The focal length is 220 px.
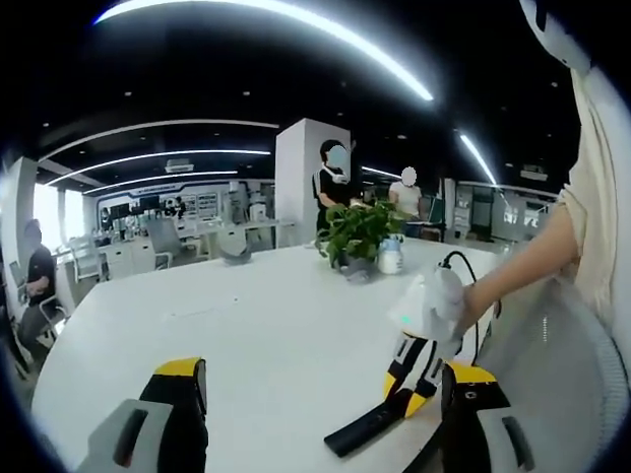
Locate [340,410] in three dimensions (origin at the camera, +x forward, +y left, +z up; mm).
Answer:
(225, -33, -242)

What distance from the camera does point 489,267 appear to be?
2.763ft

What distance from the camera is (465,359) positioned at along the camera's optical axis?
0.926 feet

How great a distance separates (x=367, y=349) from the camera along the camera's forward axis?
0.368m

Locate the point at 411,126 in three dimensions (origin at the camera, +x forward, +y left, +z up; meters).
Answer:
(3.369, -1.746, 2.129)

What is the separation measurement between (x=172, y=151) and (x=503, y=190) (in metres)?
7.737

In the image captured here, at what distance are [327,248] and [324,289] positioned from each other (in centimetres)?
26.1

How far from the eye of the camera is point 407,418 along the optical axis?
19.1cm

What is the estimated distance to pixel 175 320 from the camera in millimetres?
453

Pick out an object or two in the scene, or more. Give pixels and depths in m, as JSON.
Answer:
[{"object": "small white bottle", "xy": [388, 255], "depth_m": 0.812}, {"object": "remote control", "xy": [365, 428], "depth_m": 0.177}, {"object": "potted plant", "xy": [356, 232], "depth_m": 0.839}]

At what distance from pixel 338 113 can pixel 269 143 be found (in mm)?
1777

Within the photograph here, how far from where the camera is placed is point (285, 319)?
1.631 feet

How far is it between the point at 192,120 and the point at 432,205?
419.5cm

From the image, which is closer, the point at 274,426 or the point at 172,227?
the point at 274,426

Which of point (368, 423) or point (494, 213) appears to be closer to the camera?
point (368, 423)

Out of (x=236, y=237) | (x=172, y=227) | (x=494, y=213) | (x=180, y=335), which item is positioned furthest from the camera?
(x=494, y=213)

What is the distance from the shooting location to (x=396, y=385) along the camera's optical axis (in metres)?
0.230

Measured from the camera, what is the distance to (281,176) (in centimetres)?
378.1
